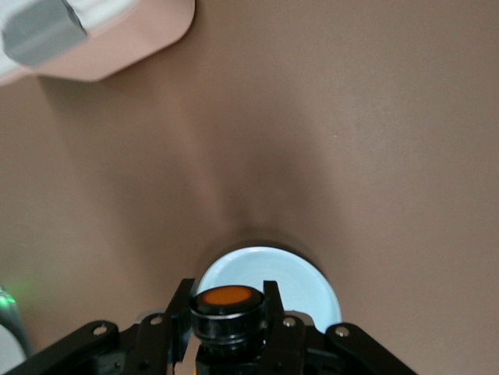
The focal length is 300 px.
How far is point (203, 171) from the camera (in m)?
0.388
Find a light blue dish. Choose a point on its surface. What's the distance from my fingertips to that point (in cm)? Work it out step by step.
Where the fingertips would meet: pixel (231, 298), depth ~ 16.4 cm
Light blue dish: pixel (307, 293), depth ~ 37.8 cm
Ahead = object depth - fingertip depth = 37.8 - 16.4 = 21.4 cm
Right of the fingertips ~ 8.1 cm
Down from the fingertips ~ 7.1 cm
Straight-line distance = sqrt(ahead**2 + right**2 + down**2) = sqrt(21.4**2 + 8.1**2 + 7.1**2) = 24.0 cm
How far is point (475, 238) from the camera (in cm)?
33.1
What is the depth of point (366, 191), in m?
0.349
